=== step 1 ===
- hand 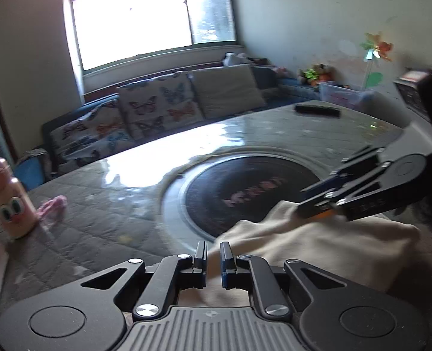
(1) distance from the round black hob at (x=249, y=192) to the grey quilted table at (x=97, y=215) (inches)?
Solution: 9.9 inches
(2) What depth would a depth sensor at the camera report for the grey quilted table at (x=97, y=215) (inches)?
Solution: It's roughly 12.8 inches from the lens.
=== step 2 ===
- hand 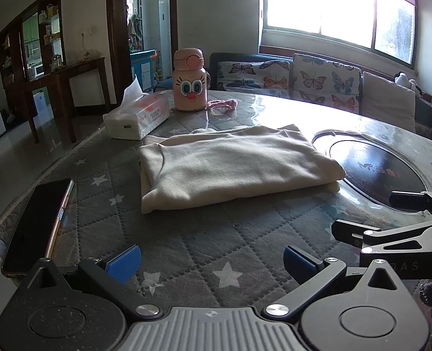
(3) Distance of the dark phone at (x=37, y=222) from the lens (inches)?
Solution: Close to 8.1 inches.
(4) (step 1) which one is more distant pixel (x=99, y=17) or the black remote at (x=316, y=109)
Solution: Pixel (x=99, y=17) is further.
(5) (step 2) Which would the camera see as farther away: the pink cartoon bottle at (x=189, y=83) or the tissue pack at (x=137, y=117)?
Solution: Farther: the pink cartoon bottle
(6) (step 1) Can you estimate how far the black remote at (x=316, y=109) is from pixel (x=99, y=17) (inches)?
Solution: roughly 104.2 inches
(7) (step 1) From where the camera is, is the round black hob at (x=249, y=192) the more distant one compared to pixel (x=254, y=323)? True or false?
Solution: true
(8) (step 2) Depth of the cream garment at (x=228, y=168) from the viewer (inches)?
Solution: It's 10.8 inches away.
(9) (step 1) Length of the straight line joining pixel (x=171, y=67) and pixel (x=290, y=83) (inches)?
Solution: approx 54.4 inches
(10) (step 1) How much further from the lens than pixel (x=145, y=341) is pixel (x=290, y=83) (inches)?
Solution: About 77.5 inches.
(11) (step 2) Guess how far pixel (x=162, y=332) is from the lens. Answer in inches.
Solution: It's about 1.8 inches away.
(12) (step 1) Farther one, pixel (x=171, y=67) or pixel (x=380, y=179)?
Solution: I think pixel (x=171, y=67).
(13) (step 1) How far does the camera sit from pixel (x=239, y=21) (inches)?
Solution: It's 98.5 inches away.
